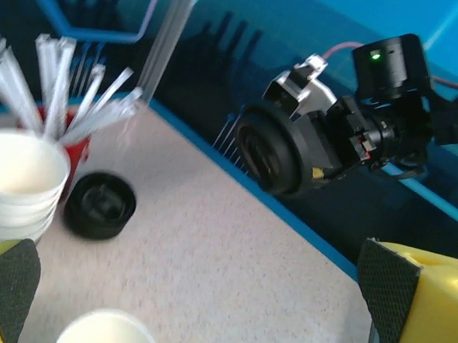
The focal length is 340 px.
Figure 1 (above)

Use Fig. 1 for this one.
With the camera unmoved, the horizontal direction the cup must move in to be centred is right.
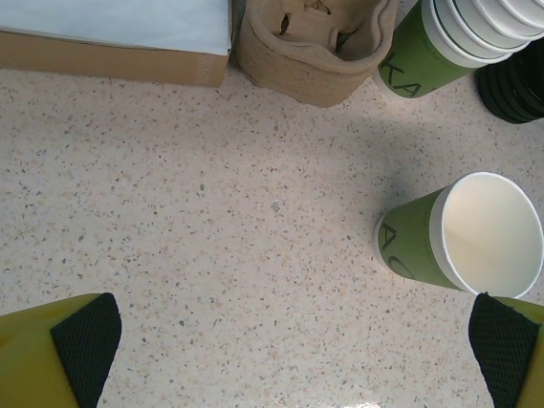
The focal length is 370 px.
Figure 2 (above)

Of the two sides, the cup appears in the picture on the right.
